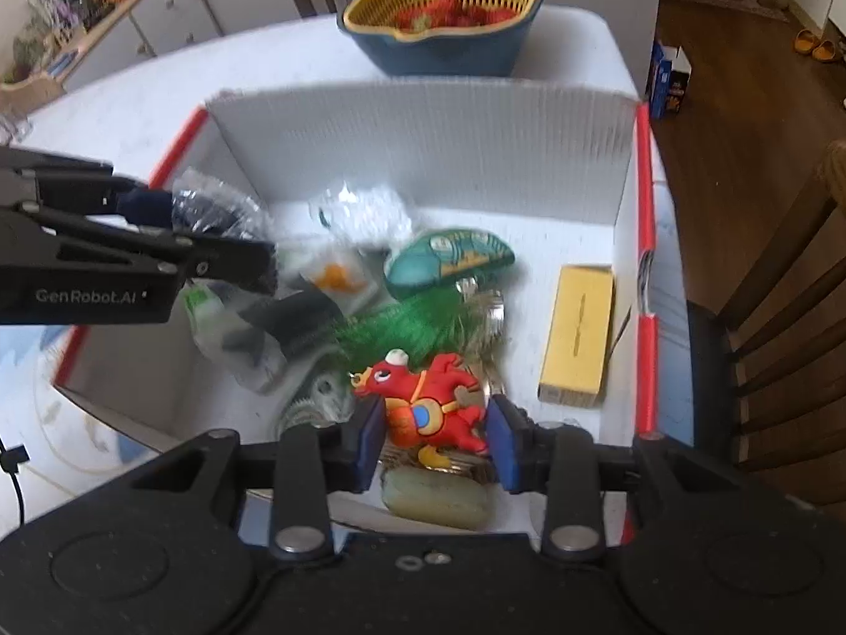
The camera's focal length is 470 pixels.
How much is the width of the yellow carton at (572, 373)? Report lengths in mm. 30 millimetres.
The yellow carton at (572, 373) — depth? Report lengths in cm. 21.9 centimetres.
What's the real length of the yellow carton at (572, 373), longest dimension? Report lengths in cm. 7.4 centimetres.
